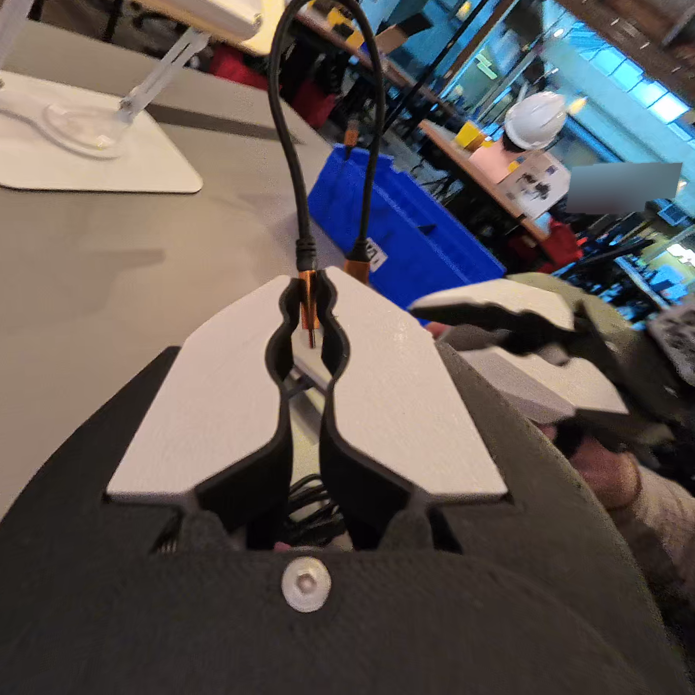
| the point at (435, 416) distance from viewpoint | 0.08 meters |
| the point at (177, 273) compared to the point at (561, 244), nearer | the point at (177, 273) |
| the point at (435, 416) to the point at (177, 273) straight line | 0.32 meters |
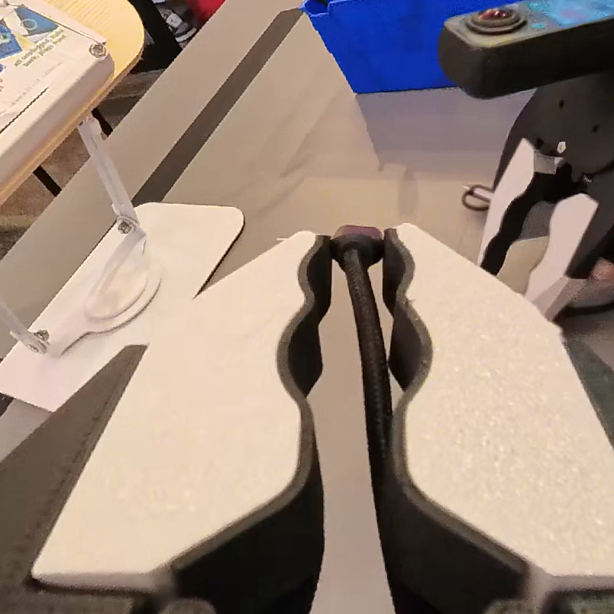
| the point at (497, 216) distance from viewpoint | 0.36 meters |
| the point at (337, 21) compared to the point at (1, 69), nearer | the point at (1, 69) |
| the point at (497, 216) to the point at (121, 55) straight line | 0.32 meters |
